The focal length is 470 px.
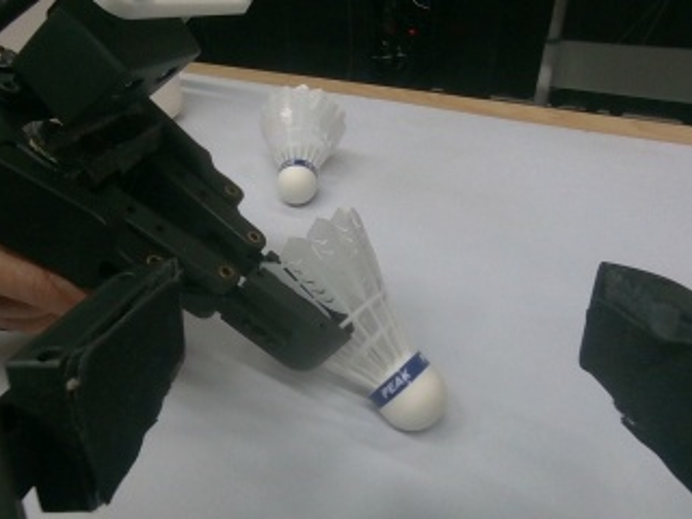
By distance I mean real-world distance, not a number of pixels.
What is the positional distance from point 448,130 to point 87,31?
320mm

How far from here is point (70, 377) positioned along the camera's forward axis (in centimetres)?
5.8

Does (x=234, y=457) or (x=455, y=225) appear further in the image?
(x=455, y=225)

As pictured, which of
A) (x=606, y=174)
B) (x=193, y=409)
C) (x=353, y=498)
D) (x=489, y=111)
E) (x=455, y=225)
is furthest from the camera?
(x=489, y=111)

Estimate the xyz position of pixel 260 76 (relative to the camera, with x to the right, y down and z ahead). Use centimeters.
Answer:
(-10.3, -22.0, 56.2)

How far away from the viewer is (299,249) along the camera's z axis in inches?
6.76

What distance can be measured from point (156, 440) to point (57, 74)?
0.436ft

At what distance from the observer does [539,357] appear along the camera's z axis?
0.206 metres

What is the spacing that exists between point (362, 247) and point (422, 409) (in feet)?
0.207

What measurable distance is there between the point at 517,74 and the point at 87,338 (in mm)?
1907

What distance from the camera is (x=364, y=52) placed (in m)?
1.898

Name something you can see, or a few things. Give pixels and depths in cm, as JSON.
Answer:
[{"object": "tabletop", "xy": [546, 217], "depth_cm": 29.2}]

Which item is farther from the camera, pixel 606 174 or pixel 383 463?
pixel 606 174

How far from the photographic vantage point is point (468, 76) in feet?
5.992

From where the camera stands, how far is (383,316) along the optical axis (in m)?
0.176

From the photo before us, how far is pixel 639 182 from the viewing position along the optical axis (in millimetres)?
321

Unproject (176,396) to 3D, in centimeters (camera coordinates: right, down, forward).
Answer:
(-7.2, 5.8, 19.6)

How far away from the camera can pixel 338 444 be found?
0.177 meters
